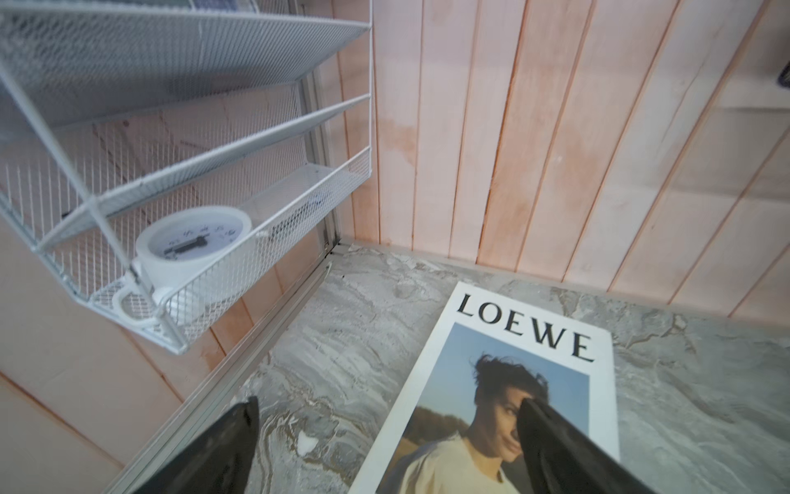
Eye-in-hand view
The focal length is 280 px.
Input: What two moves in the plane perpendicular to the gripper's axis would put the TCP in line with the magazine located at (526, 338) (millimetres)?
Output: 147mm to the right, 121mm down.
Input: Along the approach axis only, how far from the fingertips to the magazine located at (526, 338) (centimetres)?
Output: 16.2cm.
